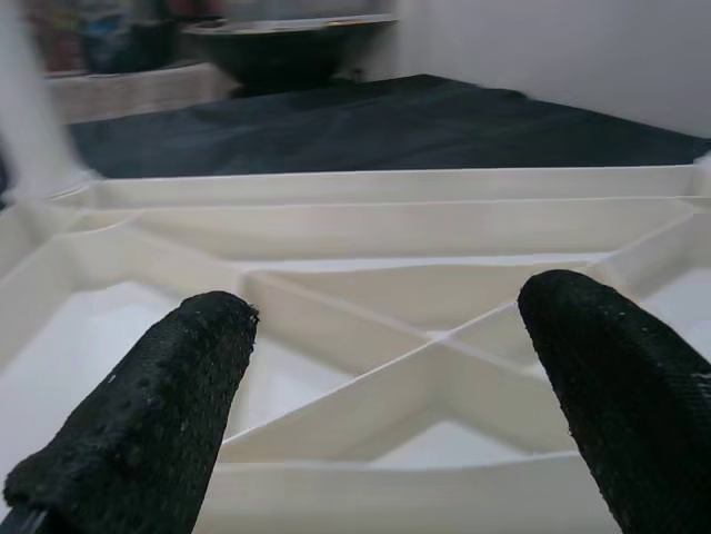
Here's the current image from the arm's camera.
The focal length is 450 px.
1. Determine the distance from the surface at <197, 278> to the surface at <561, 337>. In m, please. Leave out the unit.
0.180
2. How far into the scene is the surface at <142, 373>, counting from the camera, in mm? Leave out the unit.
64
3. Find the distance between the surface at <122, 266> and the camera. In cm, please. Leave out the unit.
23.9
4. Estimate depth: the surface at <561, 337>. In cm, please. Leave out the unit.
8.3
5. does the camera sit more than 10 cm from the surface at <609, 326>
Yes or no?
no
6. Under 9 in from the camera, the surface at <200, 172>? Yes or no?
no
